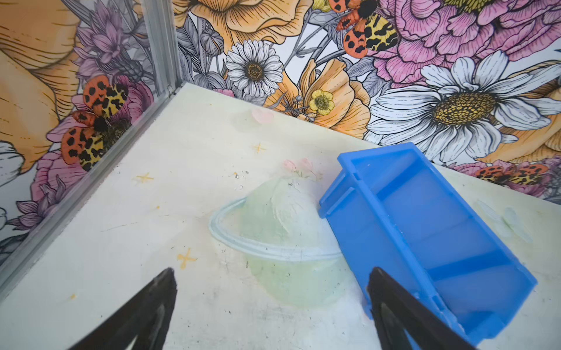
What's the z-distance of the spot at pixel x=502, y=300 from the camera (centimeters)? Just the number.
24.2
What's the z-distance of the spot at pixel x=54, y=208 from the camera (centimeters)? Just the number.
29.0
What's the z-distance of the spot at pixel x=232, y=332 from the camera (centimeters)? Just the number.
22.2
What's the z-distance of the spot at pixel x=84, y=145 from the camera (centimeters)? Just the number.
31.1
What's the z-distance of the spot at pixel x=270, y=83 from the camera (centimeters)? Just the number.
45.4
